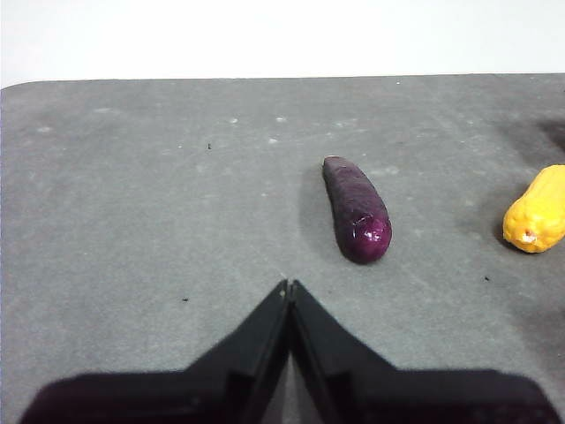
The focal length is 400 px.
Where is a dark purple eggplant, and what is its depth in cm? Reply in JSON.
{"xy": [362, 223], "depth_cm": 29.9}
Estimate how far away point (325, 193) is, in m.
0.398
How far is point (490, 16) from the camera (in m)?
0.704
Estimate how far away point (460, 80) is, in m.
0.717
